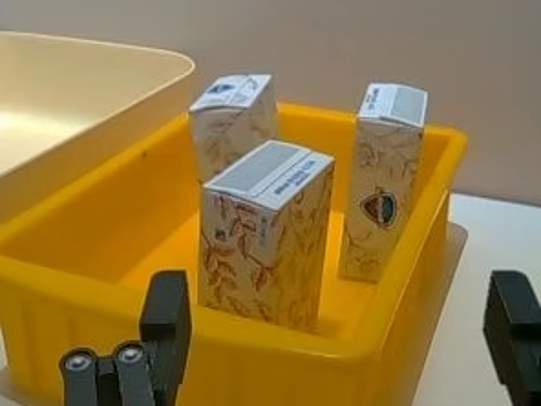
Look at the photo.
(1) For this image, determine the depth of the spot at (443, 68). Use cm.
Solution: approx. 49.9 cm
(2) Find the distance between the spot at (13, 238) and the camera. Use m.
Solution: approx. 0.323 m
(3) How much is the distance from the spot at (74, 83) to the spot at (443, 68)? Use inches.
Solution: approx. 12.4 in
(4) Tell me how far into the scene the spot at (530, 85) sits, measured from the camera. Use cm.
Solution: approx. 48.0 cm
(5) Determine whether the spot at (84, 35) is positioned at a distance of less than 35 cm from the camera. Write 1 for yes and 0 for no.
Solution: 0
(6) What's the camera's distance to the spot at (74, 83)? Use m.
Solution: approx. 0.617 m
